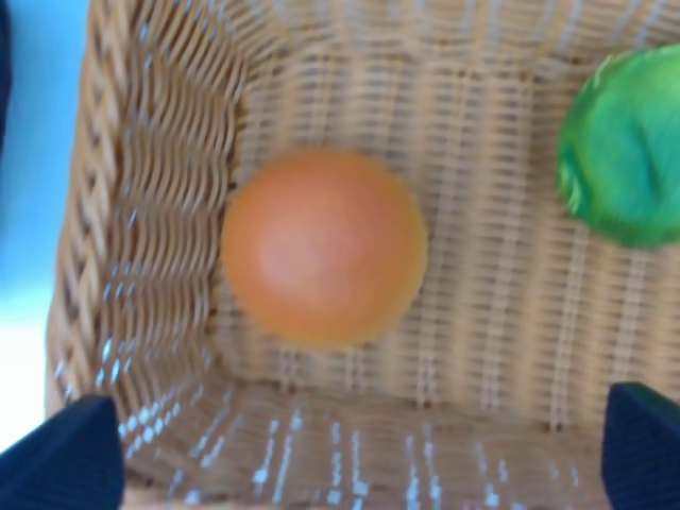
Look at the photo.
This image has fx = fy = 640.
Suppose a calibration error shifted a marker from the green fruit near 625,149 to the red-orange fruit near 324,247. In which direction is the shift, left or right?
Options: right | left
left

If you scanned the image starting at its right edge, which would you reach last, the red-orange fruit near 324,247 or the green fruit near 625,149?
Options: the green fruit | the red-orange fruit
the red-orange fruit

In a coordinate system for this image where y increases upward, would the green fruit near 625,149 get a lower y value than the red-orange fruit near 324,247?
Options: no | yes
no

